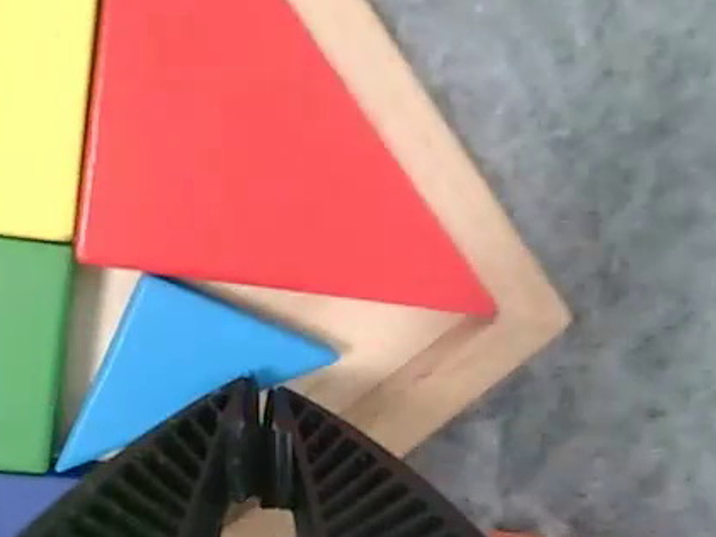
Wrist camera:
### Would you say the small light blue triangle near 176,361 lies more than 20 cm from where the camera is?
No

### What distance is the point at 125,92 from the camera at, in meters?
About 0.113 m

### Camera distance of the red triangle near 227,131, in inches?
About 4.6 in

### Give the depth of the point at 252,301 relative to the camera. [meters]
About 0.128 m

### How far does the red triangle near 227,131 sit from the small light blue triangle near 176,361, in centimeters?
About 3.8 cm

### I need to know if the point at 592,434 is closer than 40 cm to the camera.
Yes

